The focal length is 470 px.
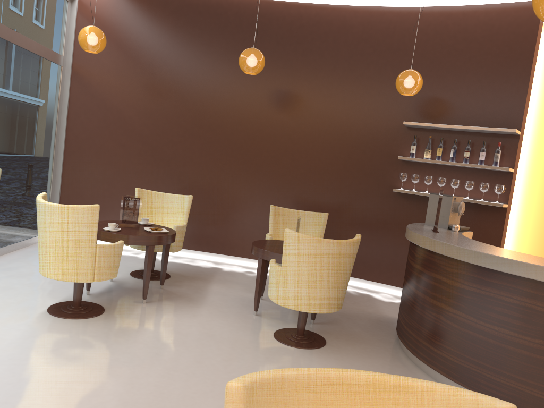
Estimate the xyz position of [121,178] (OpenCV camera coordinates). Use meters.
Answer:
(-2.22, -0.37, 6.93)

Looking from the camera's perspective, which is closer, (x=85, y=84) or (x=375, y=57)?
(x=375, y=57)

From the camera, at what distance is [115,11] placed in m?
6.73

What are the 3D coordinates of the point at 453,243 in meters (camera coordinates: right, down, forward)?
(1.41, 0.30, 3.67)

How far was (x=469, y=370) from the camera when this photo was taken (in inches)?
135

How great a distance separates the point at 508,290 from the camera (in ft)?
10.6

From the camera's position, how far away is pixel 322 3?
257 inches

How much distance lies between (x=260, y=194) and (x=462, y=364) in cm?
394

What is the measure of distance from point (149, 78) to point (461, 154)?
14.5 feet

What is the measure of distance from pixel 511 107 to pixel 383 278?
2.67 m

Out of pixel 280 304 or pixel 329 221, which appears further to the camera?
pixel 329 221

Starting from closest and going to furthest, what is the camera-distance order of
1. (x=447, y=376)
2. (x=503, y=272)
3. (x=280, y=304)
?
(x=503, y=272) < (x=447, y=376) < (x=280, y=304)

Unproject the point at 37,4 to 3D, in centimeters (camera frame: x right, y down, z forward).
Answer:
(-289, -246, 581)

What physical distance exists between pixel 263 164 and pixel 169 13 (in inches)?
100

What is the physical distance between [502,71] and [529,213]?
1894mm

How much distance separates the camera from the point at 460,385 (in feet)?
11.6

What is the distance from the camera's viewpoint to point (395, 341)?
4.51m

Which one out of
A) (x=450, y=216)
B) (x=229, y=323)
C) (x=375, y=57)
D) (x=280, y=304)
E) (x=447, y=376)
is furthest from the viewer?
(x=375, y=57)

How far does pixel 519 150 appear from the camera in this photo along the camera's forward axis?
5654 mm

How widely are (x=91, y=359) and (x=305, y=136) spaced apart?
4.30 metres

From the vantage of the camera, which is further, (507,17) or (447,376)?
(507,17)

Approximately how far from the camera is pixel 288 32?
663cm

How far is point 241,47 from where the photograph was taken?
264 inches
